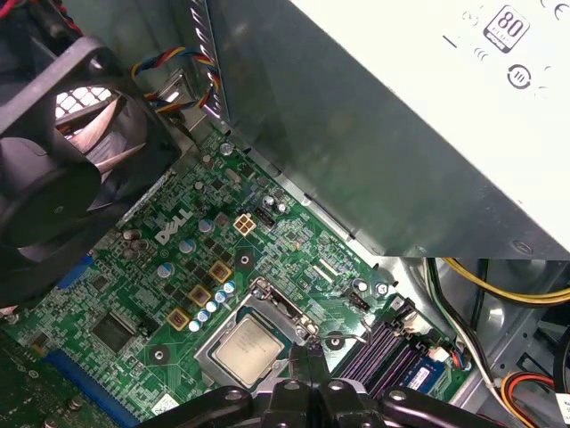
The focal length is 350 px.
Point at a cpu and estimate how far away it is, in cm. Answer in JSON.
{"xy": [251, 349], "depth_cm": 20.9}
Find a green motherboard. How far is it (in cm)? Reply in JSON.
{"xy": [142, 295], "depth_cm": 21.1}
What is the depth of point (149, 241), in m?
0.215
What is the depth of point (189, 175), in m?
0.221
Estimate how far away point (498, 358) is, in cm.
23.2
